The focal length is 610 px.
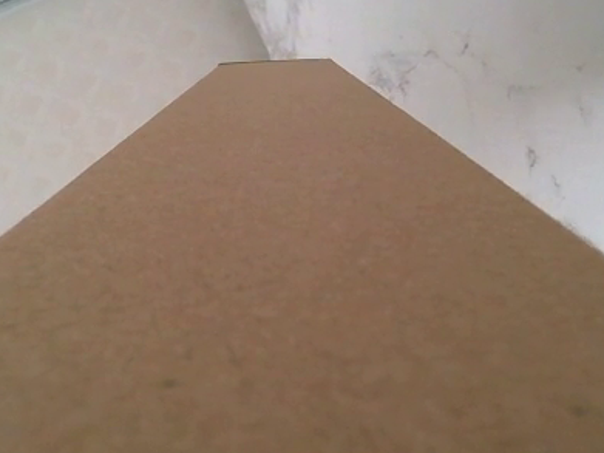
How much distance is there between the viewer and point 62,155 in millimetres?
797

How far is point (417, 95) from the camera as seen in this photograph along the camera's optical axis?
16.70 inches

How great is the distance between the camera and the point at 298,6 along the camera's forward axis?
1.901 ft

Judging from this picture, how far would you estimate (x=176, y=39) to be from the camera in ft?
2.719

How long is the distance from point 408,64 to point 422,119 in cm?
4.2

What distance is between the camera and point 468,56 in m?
0.342

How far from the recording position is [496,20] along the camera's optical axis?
0.993 ft

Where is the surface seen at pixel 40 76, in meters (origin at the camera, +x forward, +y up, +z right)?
(0.797, 0.197, -0.343)

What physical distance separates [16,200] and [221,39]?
34.7 cm

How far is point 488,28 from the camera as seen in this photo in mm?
312

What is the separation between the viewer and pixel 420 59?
0.398 metres

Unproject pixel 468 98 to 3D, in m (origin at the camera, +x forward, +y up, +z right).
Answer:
(0.362, 0.075, 0.098)

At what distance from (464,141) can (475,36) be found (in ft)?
0.265

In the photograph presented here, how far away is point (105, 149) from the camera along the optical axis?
80.6 centimetres

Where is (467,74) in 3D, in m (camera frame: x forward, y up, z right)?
(0.352, 0.087, 0.095)
